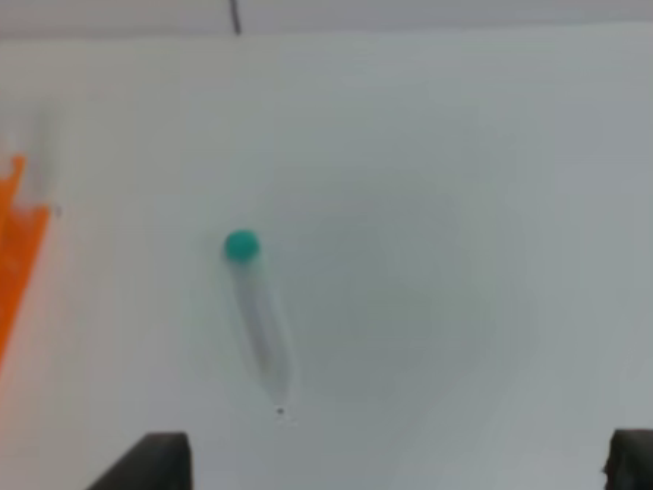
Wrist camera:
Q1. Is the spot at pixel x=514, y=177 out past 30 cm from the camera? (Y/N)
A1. Y

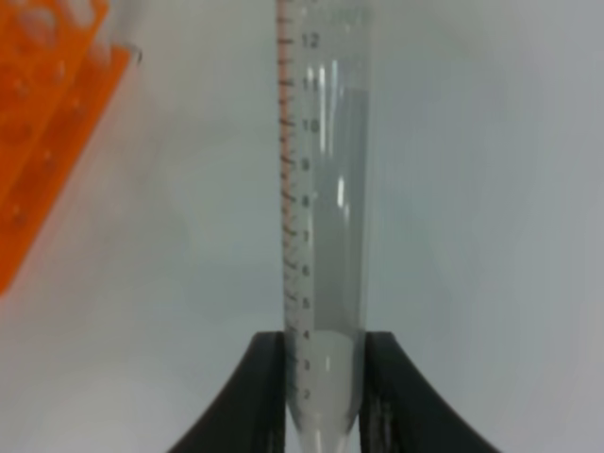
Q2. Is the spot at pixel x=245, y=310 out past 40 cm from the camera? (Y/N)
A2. N

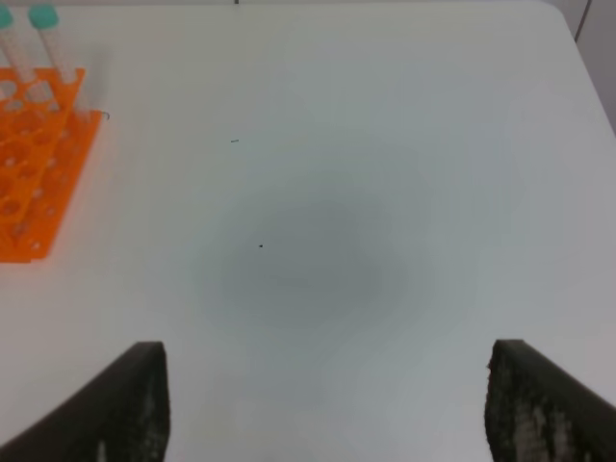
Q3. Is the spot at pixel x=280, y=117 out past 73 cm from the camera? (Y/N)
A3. N

